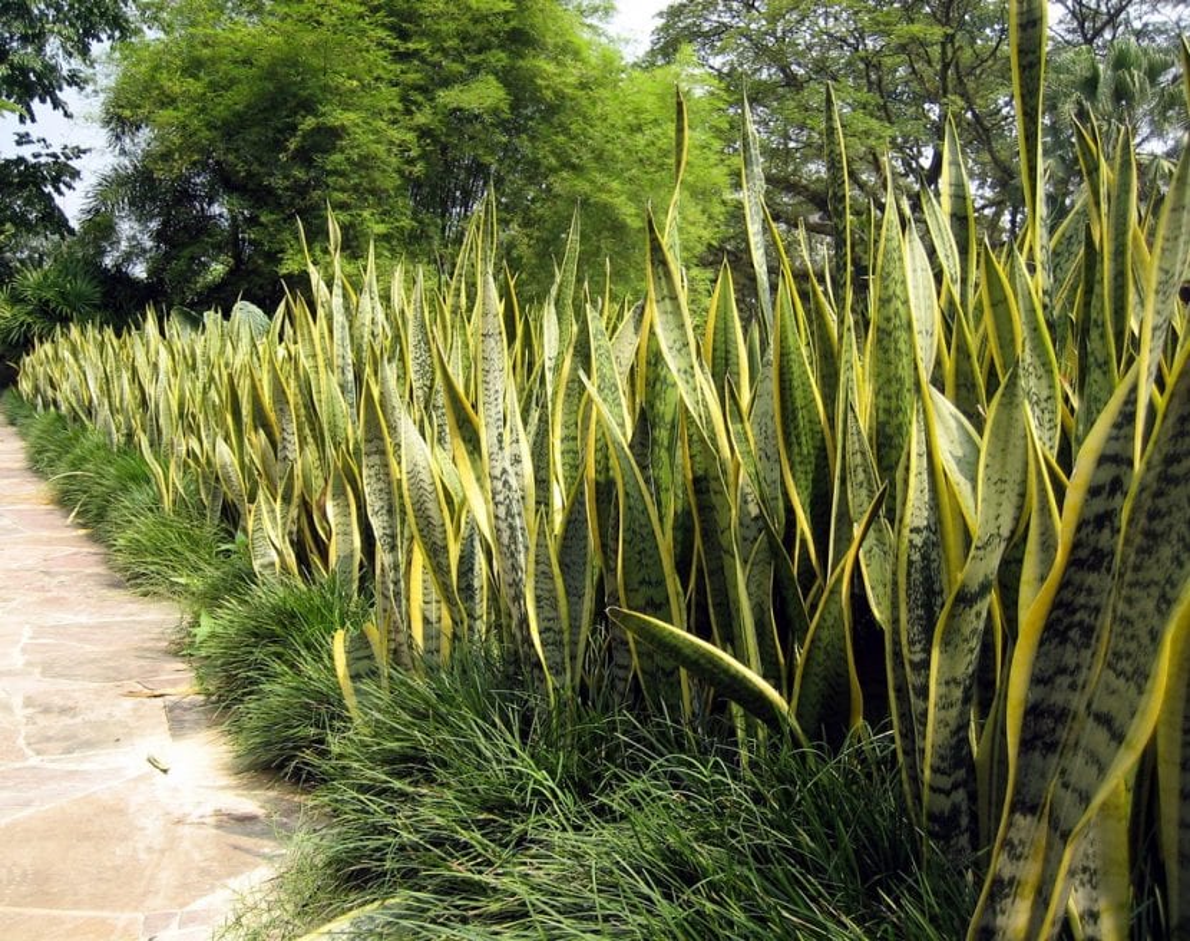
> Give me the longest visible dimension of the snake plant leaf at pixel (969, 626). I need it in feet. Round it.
Approximately 2ft
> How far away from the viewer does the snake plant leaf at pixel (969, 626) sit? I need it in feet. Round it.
Approximately 7ft
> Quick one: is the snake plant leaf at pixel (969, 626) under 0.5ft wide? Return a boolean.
True
